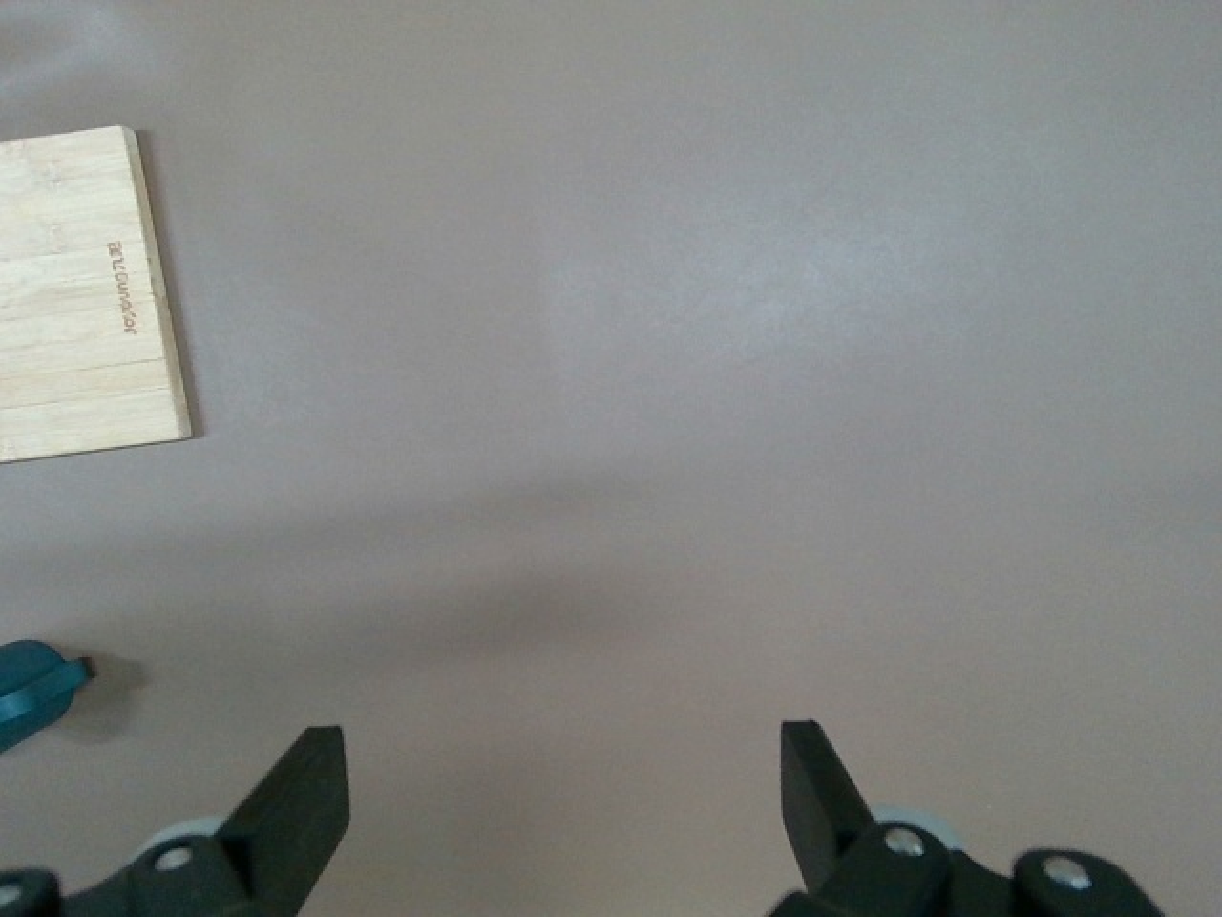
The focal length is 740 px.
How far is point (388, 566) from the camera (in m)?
0.593
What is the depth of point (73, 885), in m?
0.645
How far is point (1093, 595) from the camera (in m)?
0.563
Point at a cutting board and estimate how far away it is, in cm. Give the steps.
Location: (90, 377)
Endpoints: (56, 137), (96, 450)
Size in pixels = √((96 − 56)² + (450 − 137)²) = 316 px
Actual size ≈ 23.4 cm
Distance from the camera = focal length × actual size / size in pixels = 740 × 23.4 / 316 = 54.8 cm
